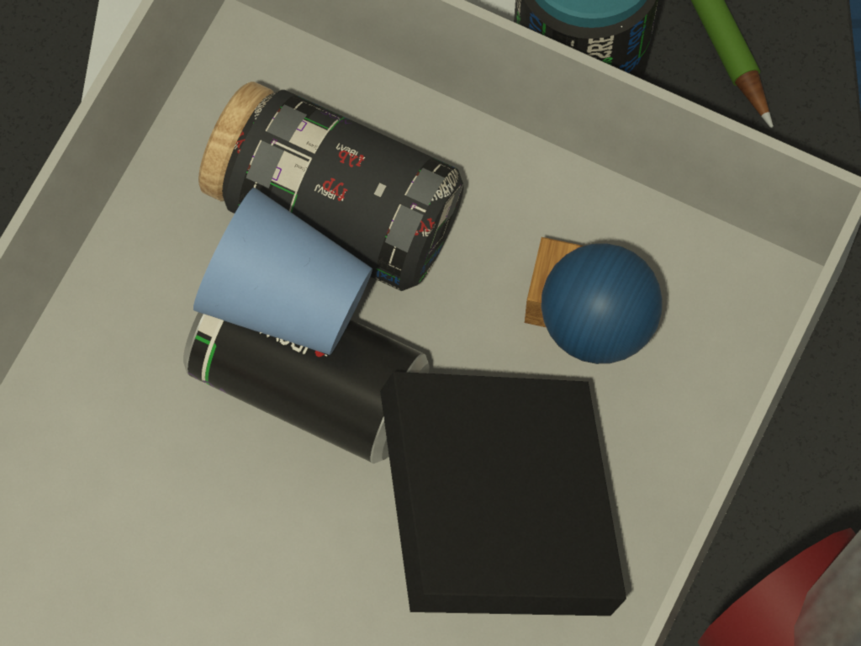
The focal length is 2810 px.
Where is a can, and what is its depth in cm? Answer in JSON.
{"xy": [305, 378], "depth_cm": 150.7}
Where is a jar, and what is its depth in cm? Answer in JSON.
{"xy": [335, 180], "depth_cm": 153.5}
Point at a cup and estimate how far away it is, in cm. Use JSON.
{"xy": [282, 277], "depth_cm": 146.0}
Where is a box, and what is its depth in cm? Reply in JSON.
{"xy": [500, 495], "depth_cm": 146.3}
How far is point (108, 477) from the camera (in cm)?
155.2
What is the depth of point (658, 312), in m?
1.502
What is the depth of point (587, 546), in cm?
146.5
